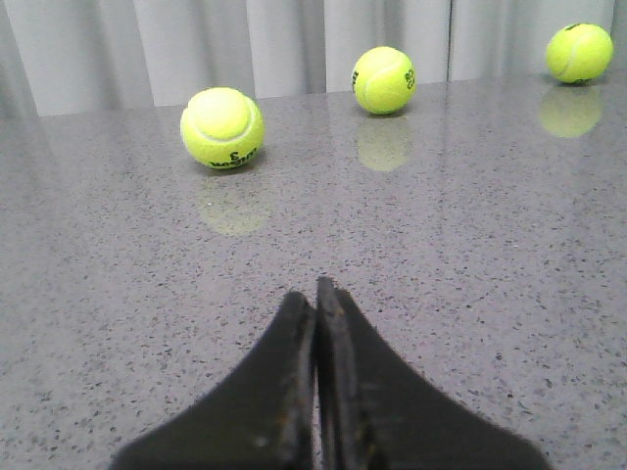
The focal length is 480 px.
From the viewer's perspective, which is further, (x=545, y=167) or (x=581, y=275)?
(x=545, y=167)

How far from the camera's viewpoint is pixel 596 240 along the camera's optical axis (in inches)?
10.65

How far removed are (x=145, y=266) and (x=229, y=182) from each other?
12.7cm

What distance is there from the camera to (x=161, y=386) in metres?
0.206

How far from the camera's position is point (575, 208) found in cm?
30.5

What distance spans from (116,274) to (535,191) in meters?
0.279

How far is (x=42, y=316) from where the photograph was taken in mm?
259

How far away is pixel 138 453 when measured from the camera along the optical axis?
0.055 m

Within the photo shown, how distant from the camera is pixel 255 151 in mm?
420

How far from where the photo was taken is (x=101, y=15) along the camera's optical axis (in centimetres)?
61.9

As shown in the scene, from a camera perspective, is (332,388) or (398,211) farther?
(398,211)

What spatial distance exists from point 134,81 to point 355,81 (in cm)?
31.8

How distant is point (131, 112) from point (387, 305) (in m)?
0.537

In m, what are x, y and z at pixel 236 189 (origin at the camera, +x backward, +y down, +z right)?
(-0.388, -0.019, -0.063)

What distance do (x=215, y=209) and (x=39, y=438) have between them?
19.6 cm

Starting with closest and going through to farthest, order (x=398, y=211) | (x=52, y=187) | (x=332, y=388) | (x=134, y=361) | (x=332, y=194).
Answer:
(x=332, y=388) < (x=134, y=361) < (x=398, y=211) < (x=332, y=194) < (x=52, y=187)

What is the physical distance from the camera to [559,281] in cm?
24.3

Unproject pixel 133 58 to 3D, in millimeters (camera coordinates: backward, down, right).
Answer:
(-635, -203, -237)

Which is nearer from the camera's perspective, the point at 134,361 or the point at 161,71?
the point at 134,361

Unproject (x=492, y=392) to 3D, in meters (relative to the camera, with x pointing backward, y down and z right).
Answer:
(-0.187, 0.069, 0.069)

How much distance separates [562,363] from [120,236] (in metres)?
0.276

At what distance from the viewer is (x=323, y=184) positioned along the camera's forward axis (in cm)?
37.9

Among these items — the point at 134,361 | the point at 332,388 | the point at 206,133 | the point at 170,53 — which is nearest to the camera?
the point at 332,388
